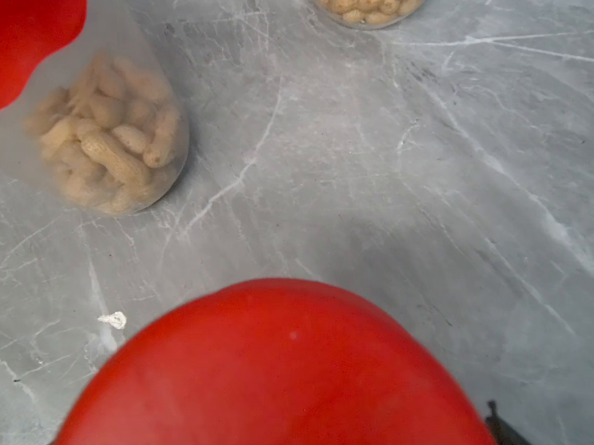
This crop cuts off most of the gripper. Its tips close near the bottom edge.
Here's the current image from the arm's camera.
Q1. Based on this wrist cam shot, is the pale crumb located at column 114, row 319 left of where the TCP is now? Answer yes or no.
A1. Yes.

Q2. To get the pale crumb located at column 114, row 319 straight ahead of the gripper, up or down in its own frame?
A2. Down.

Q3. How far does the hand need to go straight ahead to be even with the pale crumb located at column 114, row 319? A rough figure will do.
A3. 8 centimeters.

